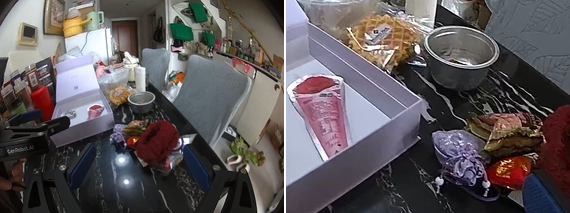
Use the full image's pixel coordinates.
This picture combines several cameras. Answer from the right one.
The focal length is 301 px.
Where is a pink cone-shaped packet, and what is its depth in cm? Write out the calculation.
Location: (324, 116)
Edges: (305, 123), (345, 102)
Span in pixels = √((345 - 305)² + (123 - 102)²) = 45 px
Actual span ≈ 5.3 cm
Distance from the camera = focal length · actual span / span in pixels = 301 · 5.3 / 45 = 35.5 cm
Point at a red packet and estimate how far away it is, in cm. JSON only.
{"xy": [510, 170], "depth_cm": 24.8}
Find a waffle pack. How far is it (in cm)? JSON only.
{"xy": [382, 38], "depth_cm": 40.0}
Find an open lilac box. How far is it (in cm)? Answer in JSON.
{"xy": [385, 138], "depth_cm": 27.3}
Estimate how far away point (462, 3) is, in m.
1.953
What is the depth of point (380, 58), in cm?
38.9
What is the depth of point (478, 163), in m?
0.255
